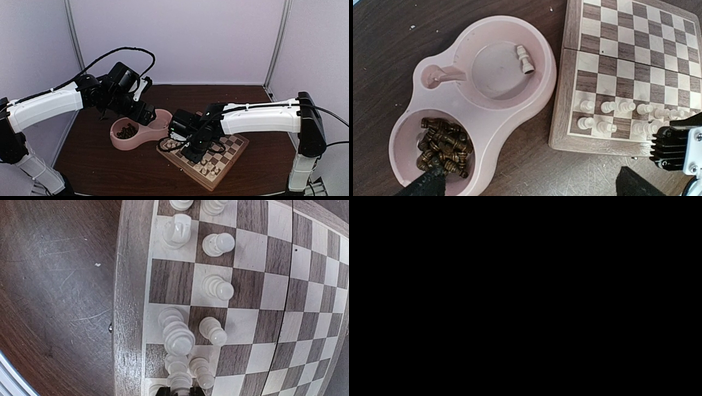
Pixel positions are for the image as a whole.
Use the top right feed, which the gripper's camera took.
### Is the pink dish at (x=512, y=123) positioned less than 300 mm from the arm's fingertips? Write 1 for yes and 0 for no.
1

